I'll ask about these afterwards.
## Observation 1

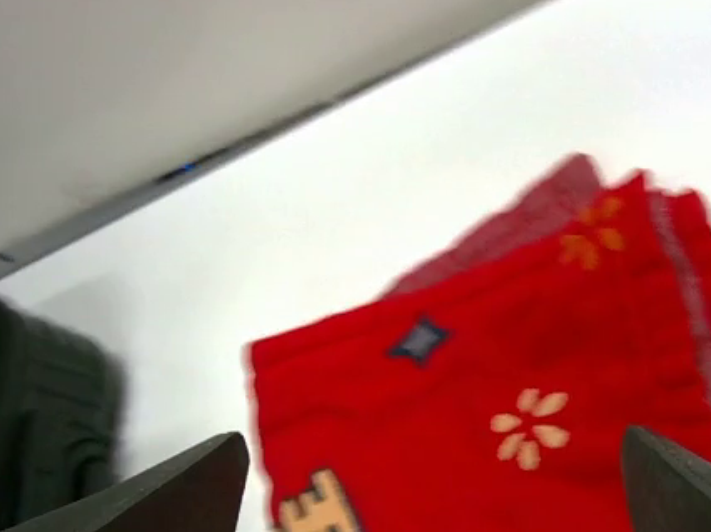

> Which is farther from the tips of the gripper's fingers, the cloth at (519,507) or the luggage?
The luggage
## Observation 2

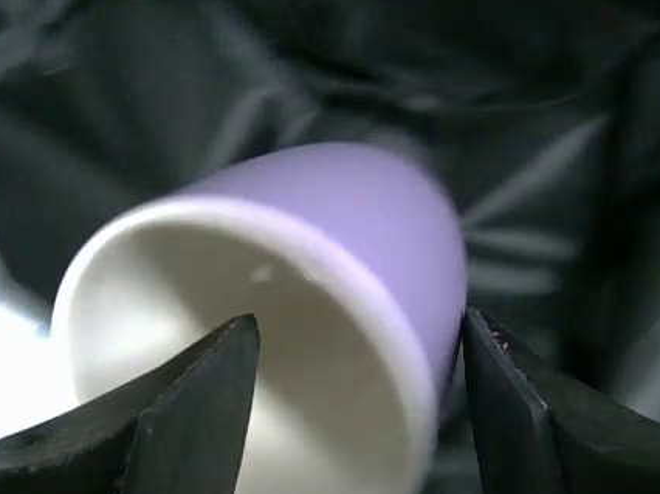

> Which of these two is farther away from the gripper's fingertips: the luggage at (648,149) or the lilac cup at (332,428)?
The luggage
